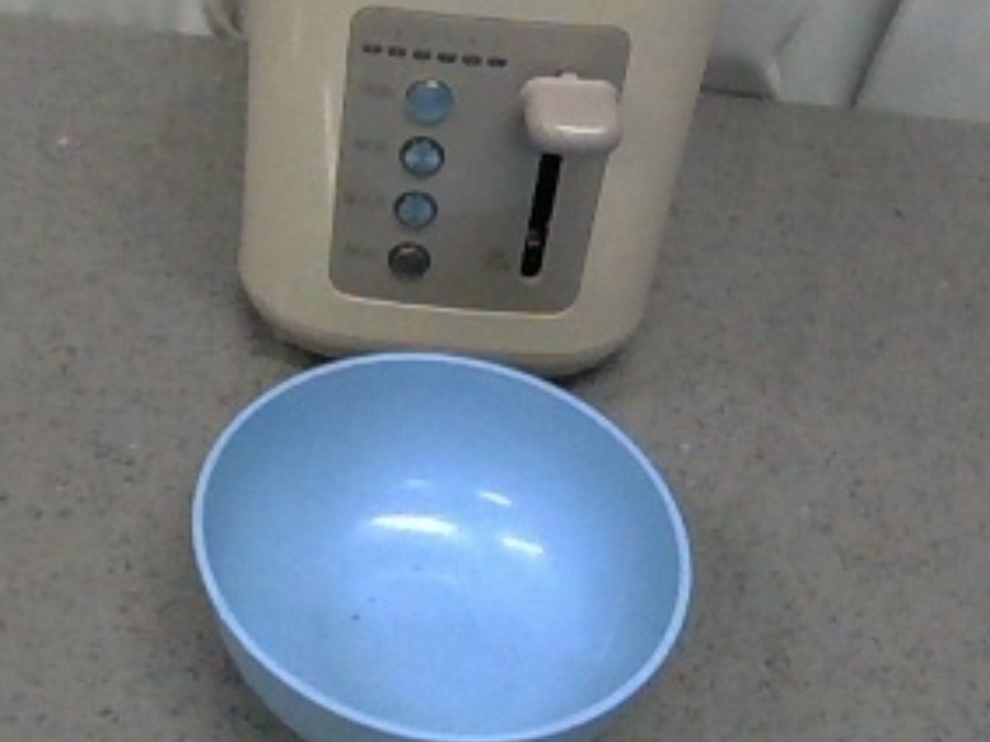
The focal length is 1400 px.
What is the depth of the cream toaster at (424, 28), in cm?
43.1
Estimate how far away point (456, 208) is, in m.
0.45
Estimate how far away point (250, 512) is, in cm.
40.3
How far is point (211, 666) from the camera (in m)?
0.40
